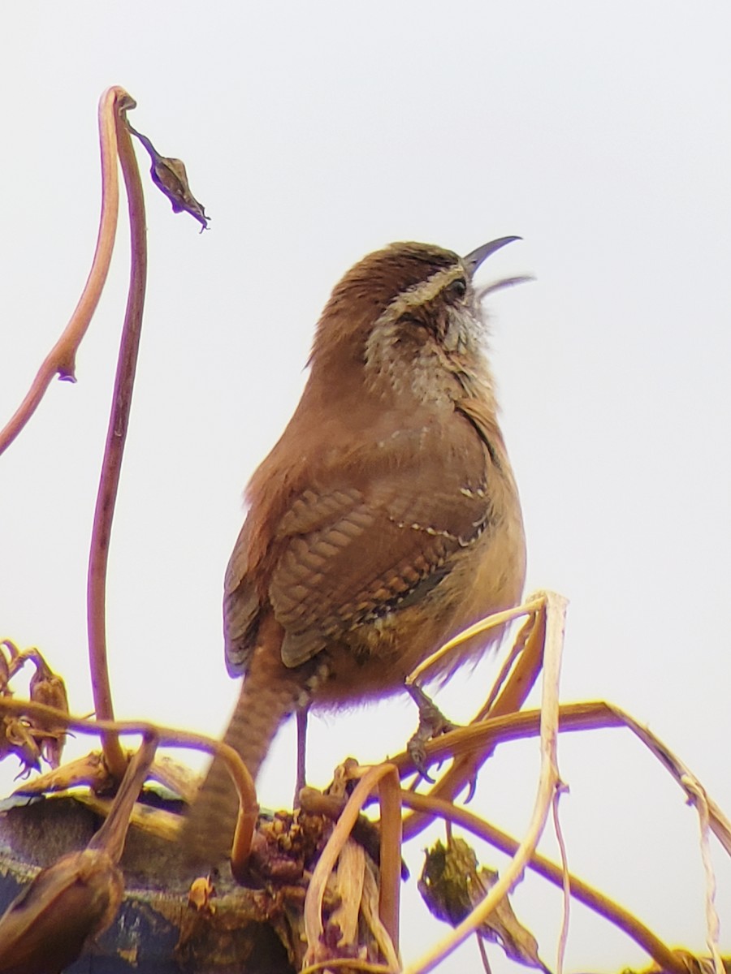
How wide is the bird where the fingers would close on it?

about 2.4 inches

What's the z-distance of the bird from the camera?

about 15.1 inches

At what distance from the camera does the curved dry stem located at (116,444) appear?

about 11.8 inches

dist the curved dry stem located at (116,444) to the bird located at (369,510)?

about 3.6 inches

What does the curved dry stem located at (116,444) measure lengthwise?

about 4.3 inches

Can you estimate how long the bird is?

about 5.6 inches

